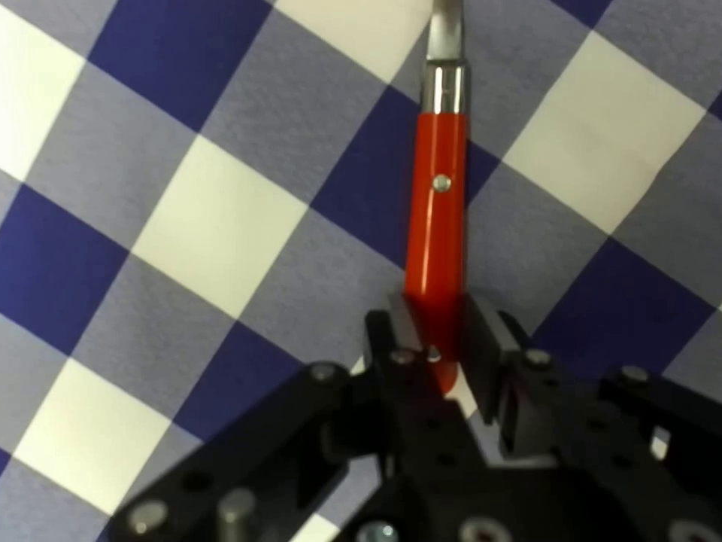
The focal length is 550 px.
The surface at column 69, row 223 is at a depth of 0.179 meters.
Measured from the camera, the surface at column 163, row 235 is 0.179 meters away.
In the comparison between the surface at column 426, row 172 and the surface at column 79, row 478, the closer to the camera is the surface at column 426, row 172.
The camera is separated from the surface at column 154, row 272 by 0.181 meters.
The direct distance between the surface at column 163, row 235 and the surface at column 69, row 223 works out to 0.032 meters.
From where the picture was taken, the surface at column 419, row 198 is about 0.164 meters away.
The surface at column 338, row 61 appears at a camera distance of 0.168 meters.
